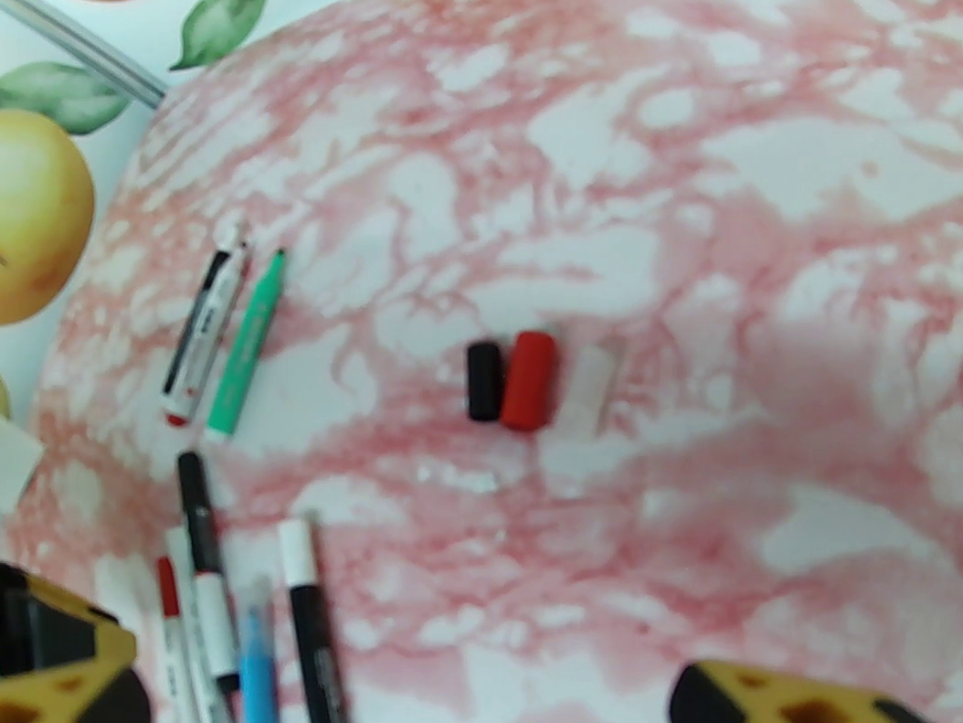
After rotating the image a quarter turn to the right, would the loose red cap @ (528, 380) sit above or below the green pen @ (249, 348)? below
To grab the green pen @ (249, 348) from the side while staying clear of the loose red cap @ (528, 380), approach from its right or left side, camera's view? left
